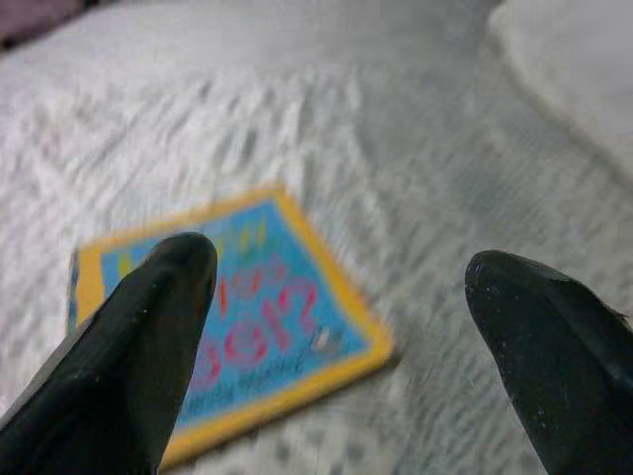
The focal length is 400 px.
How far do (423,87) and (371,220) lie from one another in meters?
0.292

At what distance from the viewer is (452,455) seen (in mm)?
181

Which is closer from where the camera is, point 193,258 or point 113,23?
point 193,258

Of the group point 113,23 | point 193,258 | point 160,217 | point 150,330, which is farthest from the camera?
point 113,23

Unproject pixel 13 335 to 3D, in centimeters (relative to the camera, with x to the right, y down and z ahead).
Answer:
(-19.4, 6.3, 25.3)

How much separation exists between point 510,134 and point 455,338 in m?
0.274

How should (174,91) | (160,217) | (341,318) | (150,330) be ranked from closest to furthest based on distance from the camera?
(150,330) < (341,318) < (160,217) < (174,91)

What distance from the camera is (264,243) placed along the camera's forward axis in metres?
0.293

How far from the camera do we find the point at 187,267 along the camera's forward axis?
0.083m

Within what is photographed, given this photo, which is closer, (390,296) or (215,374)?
(215,374)

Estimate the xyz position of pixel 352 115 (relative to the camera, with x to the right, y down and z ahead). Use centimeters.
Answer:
(3.7, -14.2, 47.0)

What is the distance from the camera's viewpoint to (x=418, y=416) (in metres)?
0.195

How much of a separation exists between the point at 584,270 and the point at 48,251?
0.391 m

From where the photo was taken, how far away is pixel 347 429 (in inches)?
7.57

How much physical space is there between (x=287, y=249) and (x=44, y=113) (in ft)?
1.623

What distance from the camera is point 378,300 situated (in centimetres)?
25.1

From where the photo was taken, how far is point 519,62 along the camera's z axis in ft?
1.605

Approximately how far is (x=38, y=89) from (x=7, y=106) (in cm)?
6.9

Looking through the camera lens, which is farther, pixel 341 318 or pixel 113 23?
pixel 113 23

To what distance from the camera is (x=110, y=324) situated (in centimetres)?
6.3

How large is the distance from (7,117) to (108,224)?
379mm

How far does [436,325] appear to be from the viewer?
0.771ft

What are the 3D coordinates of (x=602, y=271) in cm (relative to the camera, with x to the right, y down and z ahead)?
(18.3, 2.3, 26.1)
